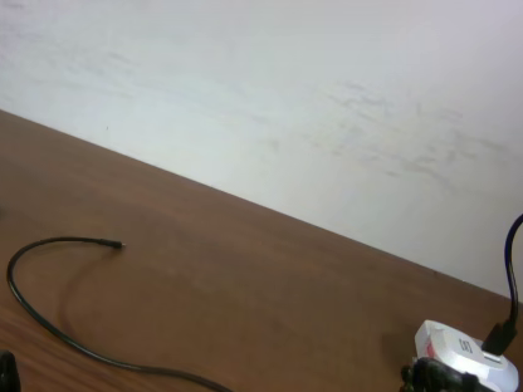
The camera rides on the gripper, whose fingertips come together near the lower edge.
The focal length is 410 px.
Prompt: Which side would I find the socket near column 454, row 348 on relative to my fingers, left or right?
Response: Right.

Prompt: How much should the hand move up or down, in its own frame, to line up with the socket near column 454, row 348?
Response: 16.3 centimeters down.

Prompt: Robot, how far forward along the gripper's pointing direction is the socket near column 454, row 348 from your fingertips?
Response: 19.5 centimeters.

